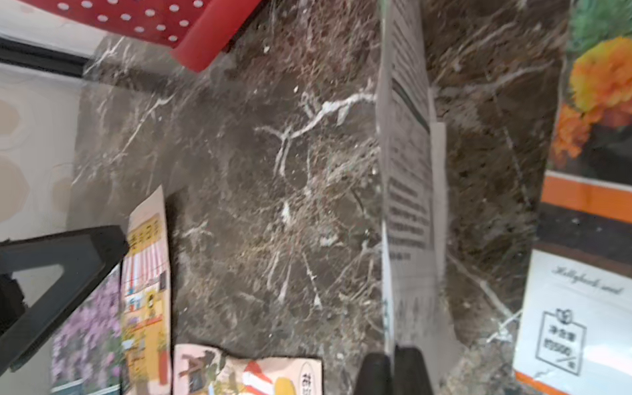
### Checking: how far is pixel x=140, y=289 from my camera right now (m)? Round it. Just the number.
0.48

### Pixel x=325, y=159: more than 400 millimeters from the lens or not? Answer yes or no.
no

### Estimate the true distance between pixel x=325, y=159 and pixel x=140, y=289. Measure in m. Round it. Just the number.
0.28

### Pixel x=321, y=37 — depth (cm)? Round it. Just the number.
28

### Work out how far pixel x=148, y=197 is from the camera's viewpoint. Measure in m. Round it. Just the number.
0.51

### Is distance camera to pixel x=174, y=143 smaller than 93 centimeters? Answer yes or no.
yes

